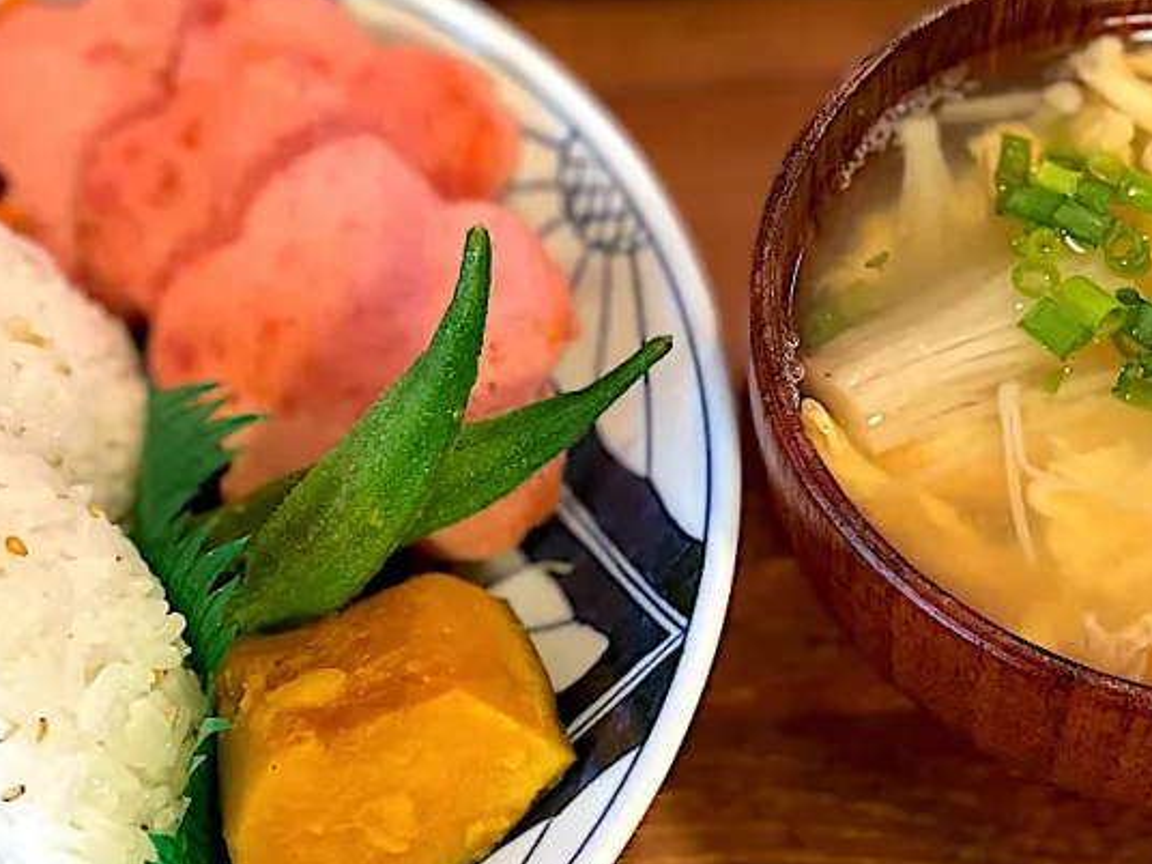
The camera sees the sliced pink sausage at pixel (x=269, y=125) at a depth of 443 mm.
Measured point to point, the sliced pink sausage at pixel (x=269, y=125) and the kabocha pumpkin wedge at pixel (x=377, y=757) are 108 mm apart.
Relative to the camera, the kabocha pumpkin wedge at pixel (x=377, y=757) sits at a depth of 389 mm.
